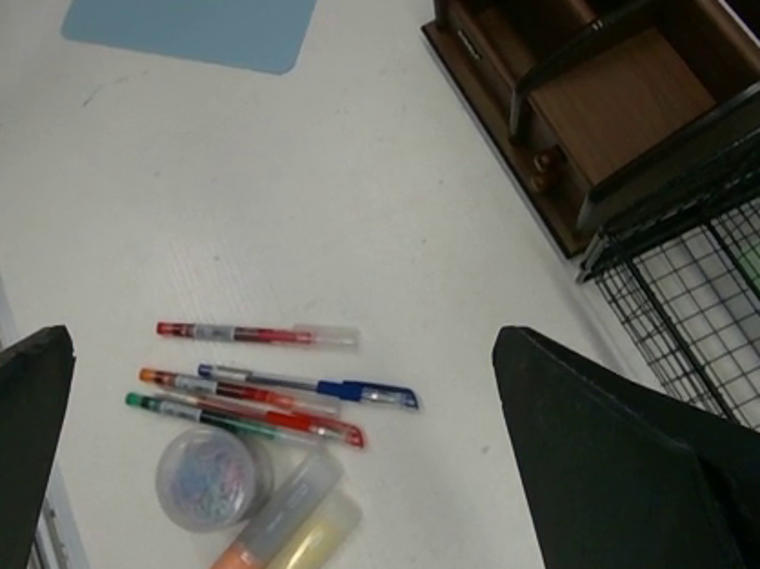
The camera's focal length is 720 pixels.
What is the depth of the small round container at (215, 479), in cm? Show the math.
True size ≈ 5.8 cm
Edge pixels: (214, 428), (214, 529)
Size in pixels = 529 − 428 = 101 px
Distance from the camera = focal length × true size ÷ size in pixels = 720 × 5.8 ÷ 101 = 41.3 cm
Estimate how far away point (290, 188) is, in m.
0.52
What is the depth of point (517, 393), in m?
0.14
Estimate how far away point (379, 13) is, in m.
0.54
